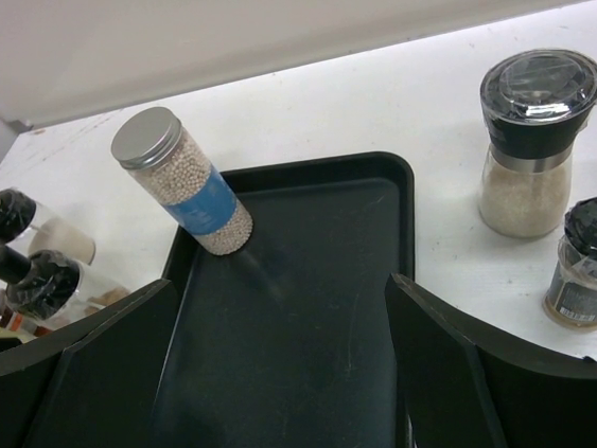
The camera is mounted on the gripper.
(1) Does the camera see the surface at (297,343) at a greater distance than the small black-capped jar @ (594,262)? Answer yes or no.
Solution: yes
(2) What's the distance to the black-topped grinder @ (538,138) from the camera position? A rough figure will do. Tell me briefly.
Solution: 24cm.
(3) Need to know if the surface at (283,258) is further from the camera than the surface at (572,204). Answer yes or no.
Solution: yes
